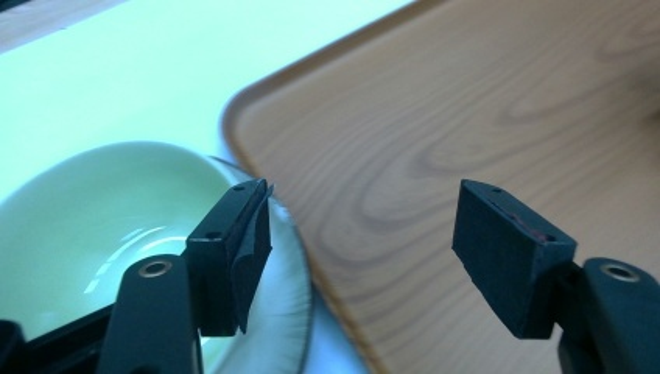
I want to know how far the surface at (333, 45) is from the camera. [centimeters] ~25.9 cm
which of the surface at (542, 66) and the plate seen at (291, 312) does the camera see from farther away the surface at (542, 66)
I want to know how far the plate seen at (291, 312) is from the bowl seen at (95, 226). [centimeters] ~11.2 cm
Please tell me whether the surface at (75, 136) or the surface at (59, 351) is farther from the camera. the surface at (75, 136)
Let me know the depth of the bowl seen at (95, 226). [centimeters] ~17.4 cm
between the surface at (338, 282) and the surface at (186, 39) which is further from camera the surface at (186, 39)
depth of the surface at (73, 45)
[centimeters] ~27.8 cm
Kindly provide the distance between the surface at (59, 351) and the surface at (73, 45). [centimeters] ~30.9 cm
